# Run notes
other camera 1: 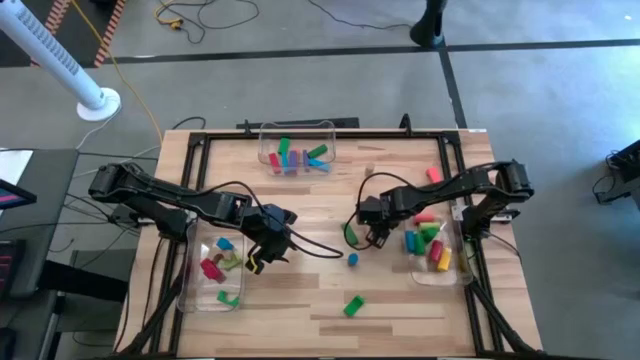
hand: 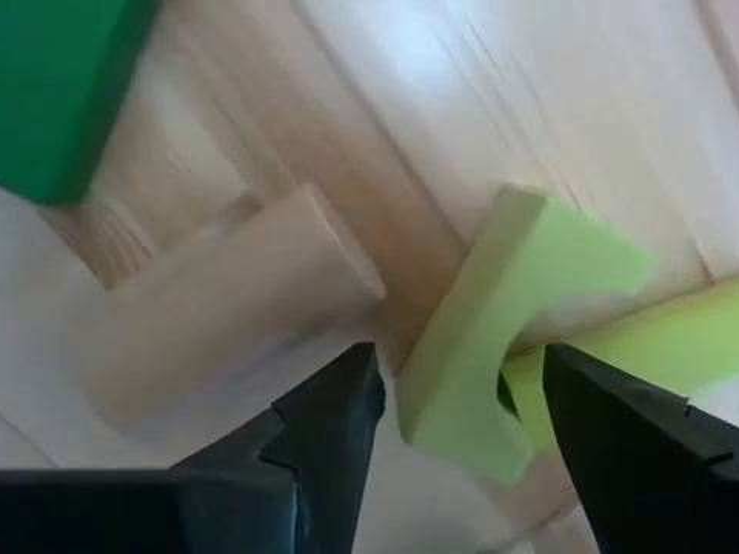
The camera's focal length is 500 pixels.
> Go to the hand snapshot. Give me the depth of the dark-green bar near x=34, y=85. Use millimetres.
~106 mm
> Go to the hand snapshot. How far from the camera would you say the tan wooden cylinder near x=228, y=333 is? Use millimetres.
~104 mm
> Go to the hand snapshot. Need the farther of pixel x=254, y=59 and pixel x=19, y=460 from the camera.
Pixel x=19, y=460
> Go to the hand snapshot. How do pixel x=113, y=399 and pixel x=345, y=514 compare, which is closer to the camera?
Pixel x=345, y=514
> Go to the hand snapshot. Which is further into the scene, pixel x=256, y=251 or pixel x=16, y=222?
Pixel x=16, y=222
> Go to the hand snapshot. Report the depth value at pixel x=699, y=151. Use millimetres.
~117 mm
